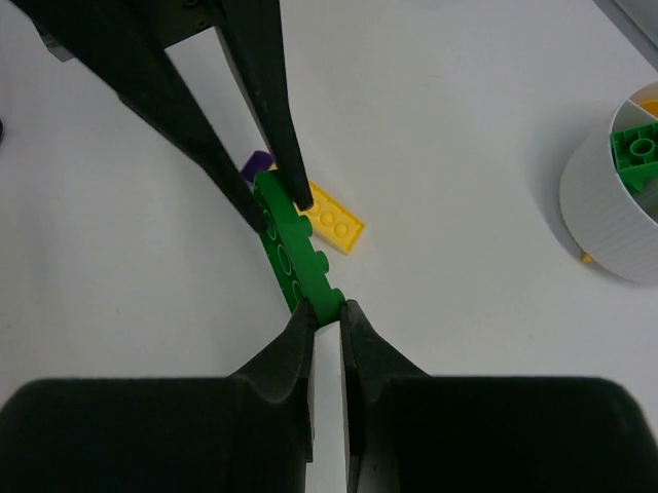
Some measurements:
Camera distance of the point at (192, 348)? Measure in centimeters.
33 centimeters
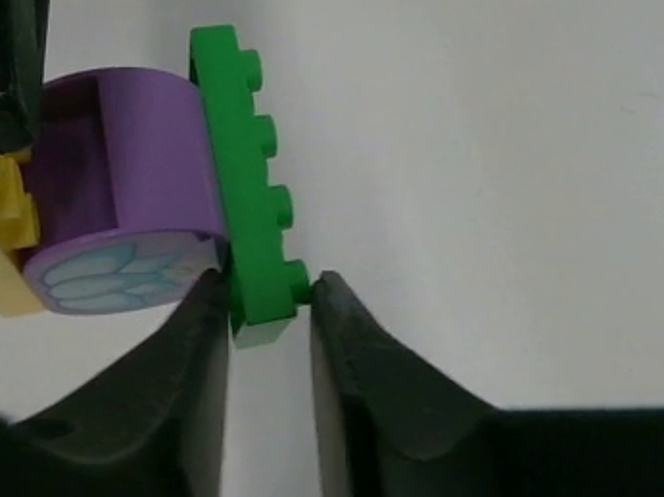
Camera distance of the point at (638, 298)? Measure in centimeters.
37 centimeters
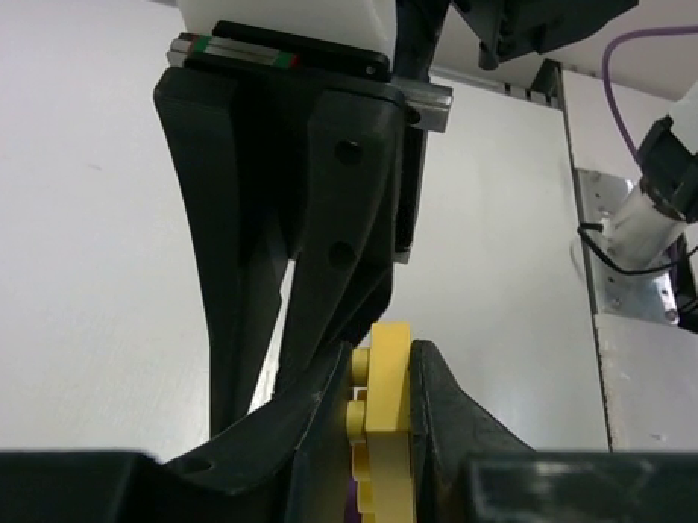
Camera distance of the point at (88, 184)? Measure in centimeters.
54 centimeters
